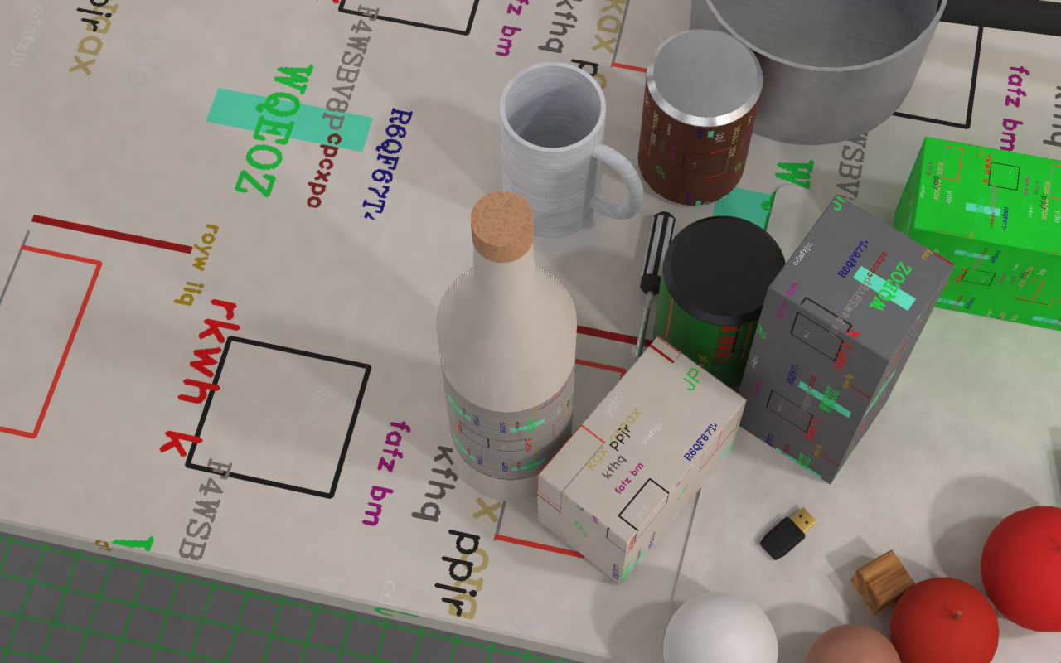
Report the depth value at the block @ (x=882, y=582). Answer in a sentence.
In camera coordinates, the block @ (x=882, y=582) has a depth of 0.984 m.

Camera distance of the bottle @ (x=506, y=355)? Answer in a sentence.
The distance from the camera to the bottle @ (x=506, y=355) comes out to 0.853 m.

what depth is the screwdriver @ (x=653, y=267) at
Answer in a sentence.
From where the picture was taken, the screwdriver @ (x=653, y=267) is about 1.088 m away.

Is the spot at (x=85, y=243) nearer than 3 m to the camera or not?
yes

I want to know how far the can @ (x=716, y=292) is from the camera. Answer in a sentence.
By my estimate, the can @ (x=716, y=292) is 0.972 m from the camera.

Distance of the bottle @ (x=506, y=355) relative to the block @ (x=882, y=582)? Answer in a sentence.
Taking depth into account, the block @ (x=882, y=582) and the bottle @ (x=506, y=355) are 0.294 m apart.

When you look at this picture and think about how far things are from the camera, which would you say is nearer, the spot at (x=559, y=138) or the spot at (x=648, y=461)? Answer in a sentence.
Depth-wise, of the spot at (x=559, y=138) and the spot at (x=648, y=461), the nearer is the spot at (x=648, y=461).

